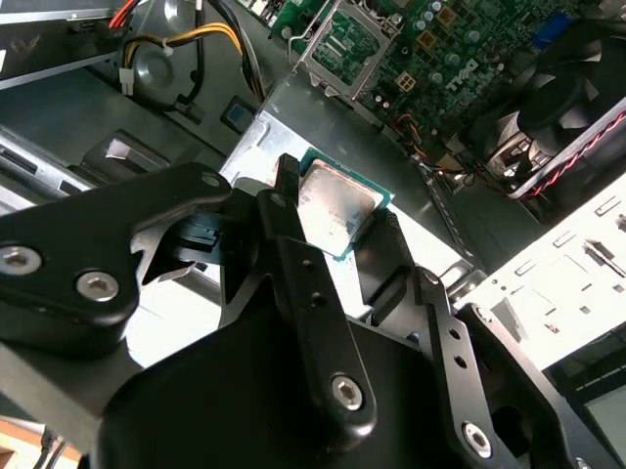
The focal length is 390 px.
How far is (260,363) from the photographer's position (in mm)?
69

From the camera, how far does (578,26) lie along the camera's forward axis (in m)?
0.22

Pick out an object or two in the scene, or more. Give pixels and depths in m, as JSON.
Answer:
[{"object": "cpu", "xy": [337, 200], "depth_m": 0.148}, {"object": "open socket", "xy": [342, 44], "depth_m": 0.283}]

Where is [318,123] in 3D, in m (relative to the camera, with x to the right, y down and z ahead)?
(0.004, -0.061, 0.215)

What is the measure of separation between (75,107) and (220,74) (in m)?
0.11

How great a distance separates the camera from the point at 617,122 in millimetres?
157

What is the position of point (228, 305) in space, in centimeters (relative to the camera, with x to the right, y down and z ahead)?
(-2.2, 1.9, 10.2)

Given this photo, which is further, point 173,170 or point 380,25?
point 380,25

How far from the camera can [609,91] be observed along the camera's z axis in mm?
186

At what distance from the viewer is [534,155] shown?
0.682 ft

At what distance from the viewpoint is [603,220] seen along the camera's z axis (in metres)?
0.18

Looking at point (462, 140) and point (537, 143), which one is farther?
point (462, 140)

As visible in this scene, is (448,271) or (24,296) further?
(448,271)

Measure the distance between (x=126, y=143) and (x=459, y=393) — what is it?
17.7cm

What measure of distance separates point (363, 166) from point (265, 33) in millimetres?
153

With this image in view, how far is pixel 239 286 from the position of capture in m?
0.11

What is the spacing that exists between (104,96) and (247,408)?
307mm

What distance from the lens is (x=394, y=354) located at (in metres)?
0.09
